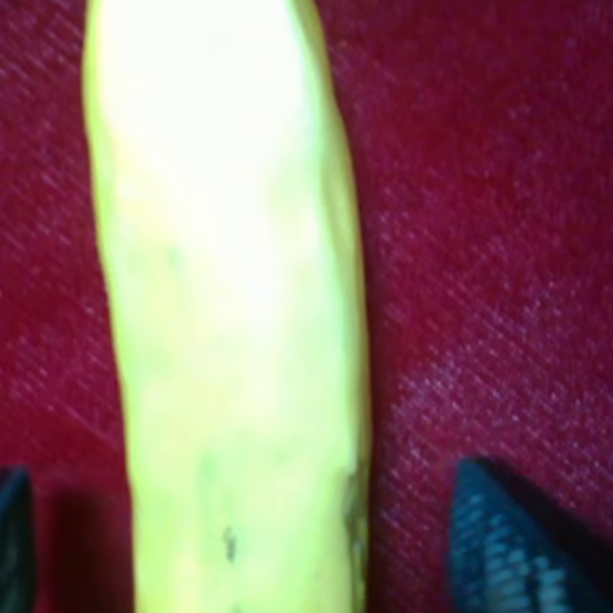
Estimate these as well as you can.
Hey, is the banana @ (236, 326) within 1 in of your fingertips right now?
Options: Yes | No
No

